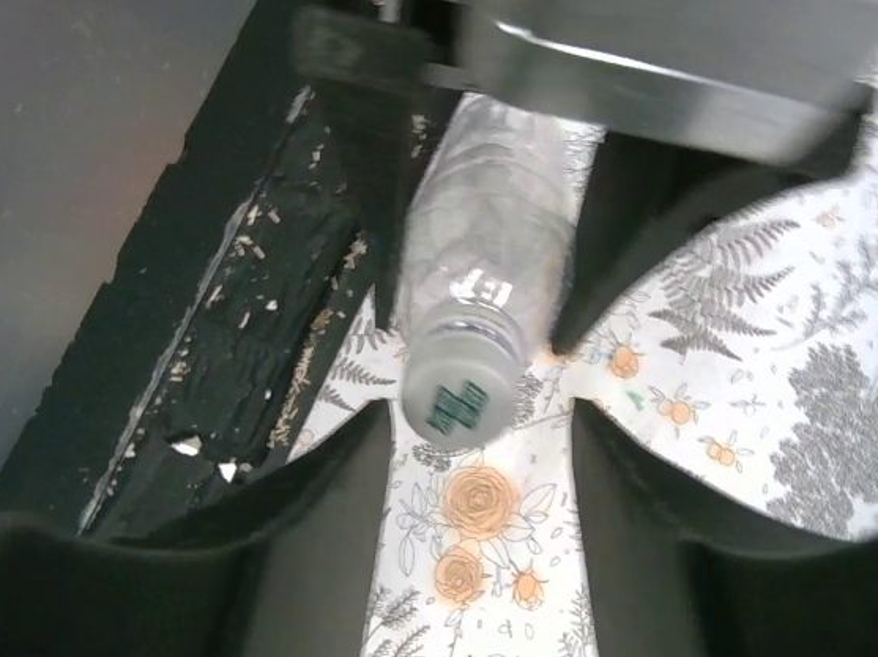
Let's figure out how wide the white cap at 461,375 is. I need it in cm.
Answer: Approximately 2.8 cm.
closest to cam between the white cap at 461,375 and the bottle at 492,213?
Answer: The white cap is closer to the camera.
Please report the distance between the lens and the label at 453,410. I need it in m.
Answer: 0.154 m or so.
